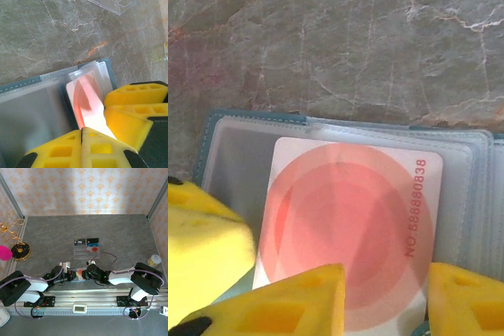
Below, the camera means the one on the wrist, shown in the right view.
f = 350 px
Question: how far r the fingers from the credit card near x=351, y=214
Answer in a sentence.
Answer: Measured at the fingertips, my distance to the credit card near x=351, y=214 is 23 mm.

